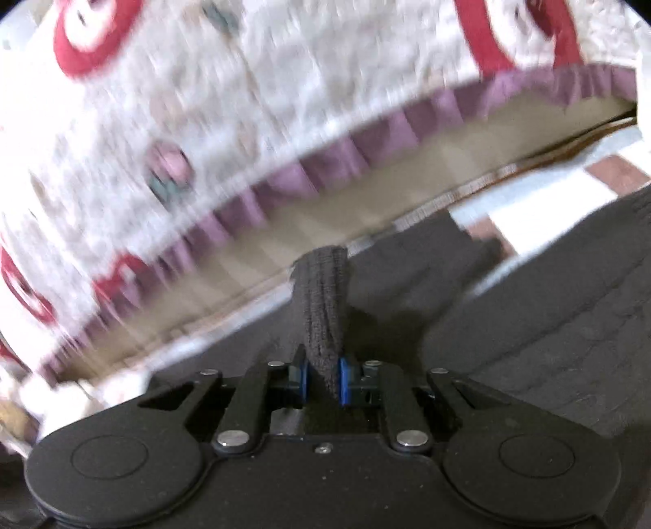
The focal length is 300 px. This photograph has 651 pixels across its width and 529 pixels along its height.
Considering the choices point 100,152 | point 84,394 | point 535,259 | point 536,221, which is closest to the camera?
point 535,259

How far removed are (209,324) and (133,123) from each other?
11.96 inches

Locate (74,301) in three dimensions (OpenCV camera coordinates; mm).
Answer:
(-473, 36, 436)

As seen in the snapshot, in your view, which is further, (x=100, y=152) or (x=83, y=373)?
(x=83, y=373)

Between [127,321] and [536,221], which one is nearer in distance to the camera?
[536,221]

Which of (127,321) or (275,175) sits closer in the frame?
(275,175)

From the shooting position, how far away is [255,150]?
29.5 centimetres

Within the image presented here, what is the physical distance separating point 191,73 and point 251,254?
236 millimetres

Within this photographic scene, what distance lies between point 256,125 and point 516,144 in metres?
0.291

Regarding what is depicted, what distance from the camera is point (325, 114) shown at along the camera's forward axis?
27.0 cm

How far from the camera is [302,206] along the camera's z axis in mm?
342

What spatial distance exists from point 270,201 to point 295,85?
0.132 meters

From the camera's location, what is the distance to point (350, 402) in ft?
0.320

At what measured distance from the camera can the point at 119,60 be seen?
8.31 inches

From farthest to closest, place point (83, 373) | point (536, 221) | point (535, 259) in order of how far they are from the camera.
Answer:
point (83, 373) > point (536, 221) > point (535, 259)

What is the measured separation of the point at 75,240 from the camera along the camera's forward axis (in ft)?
1.172

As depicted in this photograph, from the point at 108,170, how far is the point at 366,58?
327 millimetres

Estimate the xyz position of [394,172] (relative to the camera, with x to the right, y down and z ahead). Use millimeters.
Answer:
(77, -120, 312)

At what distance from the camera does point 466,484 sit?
41 millimetres

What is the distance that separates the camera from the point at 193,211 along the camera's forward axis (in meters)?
0.339

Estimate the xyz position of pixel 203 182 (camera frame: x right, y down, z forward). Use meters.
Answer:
(-0.137, -0.115, 0.316)

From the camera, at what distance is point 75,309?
0.444m

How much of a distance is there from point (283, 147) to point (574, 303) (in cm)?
29.3
